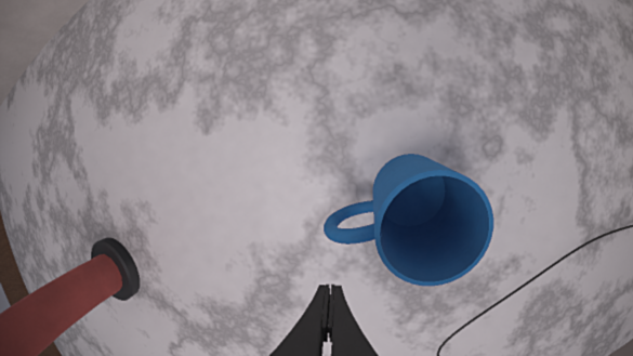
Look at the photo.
fingertips to the surface at 409,26: 23 cm
shift to point the fingers at the surface at 472,48: right by 12 cm, up by 11 cm
the mug near 421,221 horizontal side vs hand: right
in-plane offset from the gripper axis to the surface at 239,101: left by 10 cm, up by 5 cm
